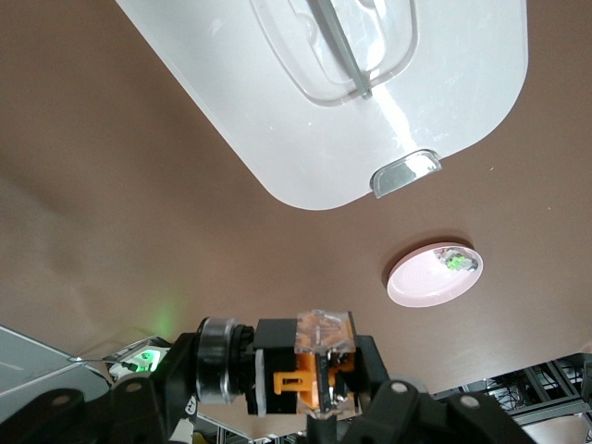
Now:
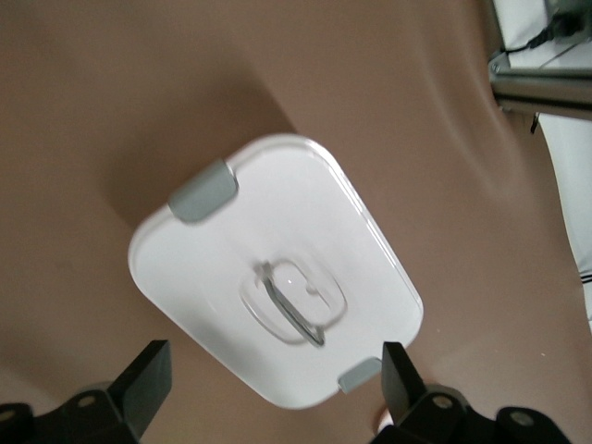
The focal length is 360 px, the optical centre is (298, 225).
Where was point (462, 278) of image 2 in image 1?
[549, 97]
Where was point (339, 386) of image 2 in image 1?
[371, 188]
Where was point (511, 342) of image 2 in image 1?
[572, 201]
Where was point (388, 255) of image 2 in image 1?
out of view
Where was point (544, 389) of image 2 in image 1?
[580, 264]
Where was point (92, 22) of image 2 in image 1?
out of view
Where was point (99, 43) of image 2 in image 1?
out of view
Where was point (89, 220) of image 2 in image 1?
out of view
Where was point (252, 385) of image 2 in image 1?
[251, 163]
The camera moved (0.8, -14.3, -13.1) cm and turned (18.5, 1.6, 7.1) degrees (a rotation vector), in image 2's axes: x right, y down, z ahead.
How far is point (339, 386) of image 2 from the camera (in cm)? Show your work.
In image 1: (371, 188)
Lens distortion: small
With the camera's turn undone = (371, 188) rotated by (-18.5, -1.6, -7.1) degrees = (364, 297)
Disparity in y = 297 − 386 = -89 px
Pixels from centre = 297 − 225 = 72 px
Depth = (focal length × move down − pixels from centre × move ahead) / disparity = (360 × (-14.3) − 72 × (-13.1)) / (-89) = (-5148 − (-943.2)) / (-89) = -4204.8 / (-89) = 47.2 cm
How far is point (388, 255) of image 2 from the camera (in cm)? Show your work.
In image 1: out of view, so can't triangulate
Estimated depth ≈ 39.5 cm
